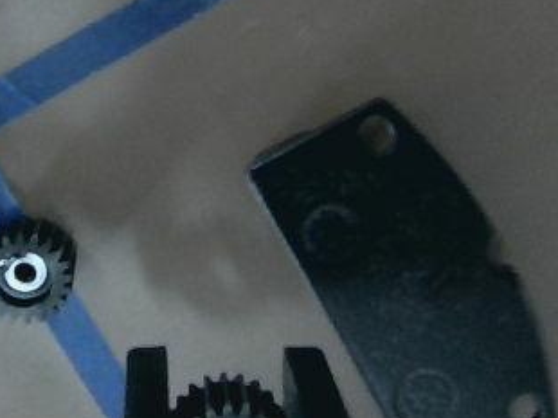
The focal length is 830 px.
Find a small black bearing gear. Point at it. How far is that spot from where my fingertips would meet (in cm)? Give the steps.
Where the fingertips would meet: pixel (224, 399), depth ≈ 16.0 cm
Small black bearing gear: pixel (24, 269), depth ≈ 18.4 cm
Ahead = object depth - fingertip depth = 18.4 - 16.0 = 2.4 cm
Right of the fingertips ≈ -4.2 cm
Down from the fingertips ≈ -2.0 cm
Straight-line distance = √(ahead² + right² + down²) = √(2.4² + (-4.2)² + (-2.0)²) = 5.2 cm
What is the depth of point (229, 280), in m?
0.191
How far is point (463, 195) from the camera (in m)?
0.177
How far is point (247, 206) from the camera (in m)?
0.187
